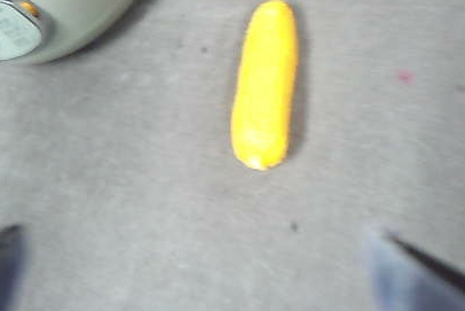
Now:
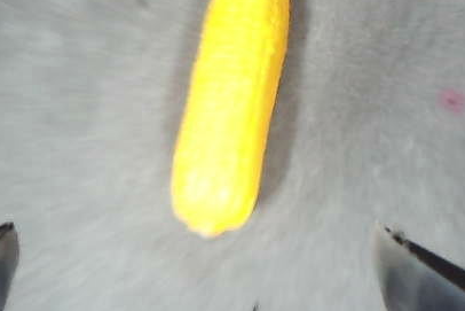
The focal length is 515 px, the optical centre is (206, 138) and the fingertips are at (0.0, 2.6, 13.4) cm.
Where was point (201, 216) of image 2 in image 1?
[251, 152]
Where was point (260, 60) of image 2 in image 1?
[281, 57]
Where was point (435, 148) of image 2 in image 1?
[397, 105]
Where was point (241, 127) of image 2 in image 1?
[272, 95]
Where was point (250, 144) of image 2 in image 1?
[278, 105]
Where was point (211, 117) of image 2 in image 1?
[253, 92]
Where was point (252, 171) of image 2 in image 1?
[281, 122]
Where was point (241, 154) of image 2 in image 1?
[275, 110]
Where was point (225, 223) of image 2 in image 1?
[268, 157]
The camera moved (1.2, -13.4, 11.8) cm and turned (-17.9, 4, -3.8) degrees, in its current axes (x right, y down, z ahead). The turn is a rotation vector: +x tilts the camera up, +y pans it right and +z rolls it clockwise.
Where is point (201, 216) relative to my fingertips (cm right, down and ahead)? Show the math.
Match in image 1: (251, 152)
Lens distortion: small
With the camera's turn undone = (251, 152) rotated by (17.9, -4, 3.8) degrees = (220, -11)
Disparity in y = -11 - 216 = -227 px
Pixels from centre = -11 - 138 = -149 px
Depth = (focal length * move down - pixels from centre * move ahead) / disparity = (515 * (-13.4) - (-149) * 11.8) / (-227) = (-6901 - (-1758.2)) / (-227) = -5142.8 / (-227) = 22.7 cm
Right of the camera = (x - centre x) * depth / focal length = (201 - 206) * 22.7 / 515 = -0.2 cm
Down from the camera = (y - centre y) * depth / focal length = (216 - 138) * 22.7 / 515 = 3.4 cm
Offset = (right, down, depth) - fingertips = (-0.2, 3.4, 22.7) - (0.0, 2.6, 13.4) = (-0.2, 0.8, 9.3) cm
Between the fingers? no
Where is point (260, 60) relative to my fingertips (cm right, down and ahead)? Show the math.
Match in image 1: (281, 57)
Lens distortion: small
With the camera's turn undone = (281, 57) rotated by (17.9, -4, 3.8) degrees = (262, -116)
Disparity in y = -116 - 60 = -176 px
Pixels from centre = -116 - 138 = -254 px
Depth = (focal length * move down - pixels from centre * move ahead) / disparity = (515 * (-13.4) - (-254) * 11.8) / (-176) = (-6901 - (-2997.2)) / (-176) = -3903.8 / (-176) = 22.2 cm
Right of the camera = (x - centre x) * depth / focal length = (260 - 206) * 22.2 / 515 = 2.3 cm
Down from the camera = (y - centre y) * depth / focal length = (60 - 138) * 22.2 / 515 = -3.4 cm
Offset = (right, down, depth) - fingertips = (2.3, -3.4, 22.2) - (0.0, 2.6, 13.4) = (2.3, -6.0, 8.8) cm
Between the fingers? no
